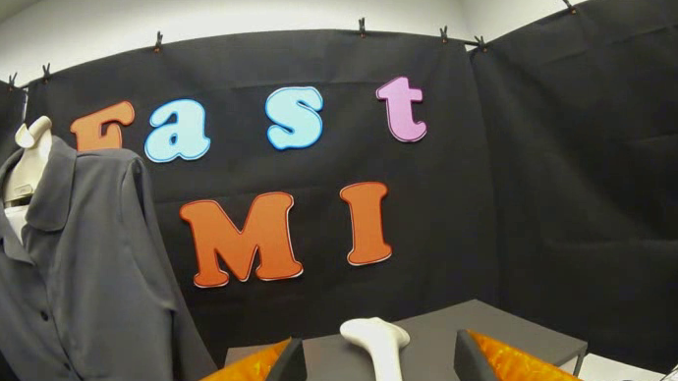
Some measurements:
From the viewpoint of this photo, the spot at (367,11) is 56.4 in away.
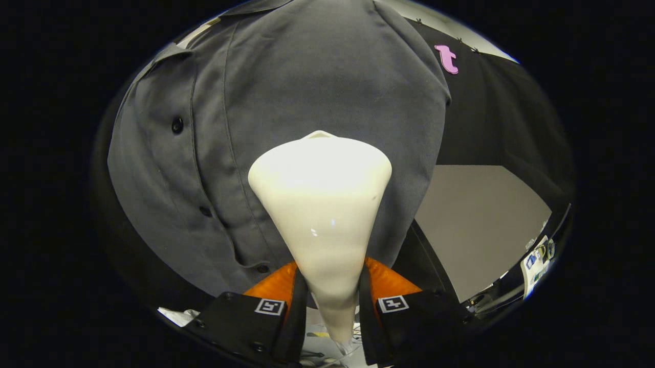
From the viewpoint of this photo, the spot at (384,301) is 2.6 in away.
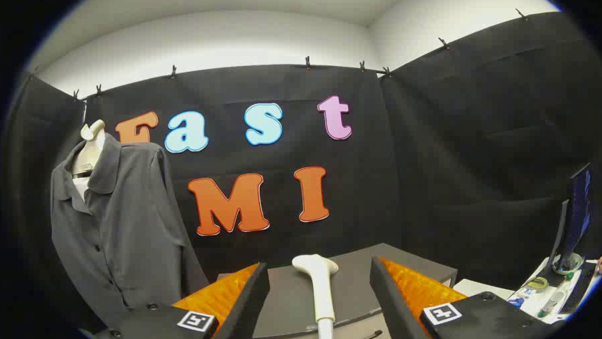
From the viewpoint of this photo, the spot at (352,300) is 13.9 in away.
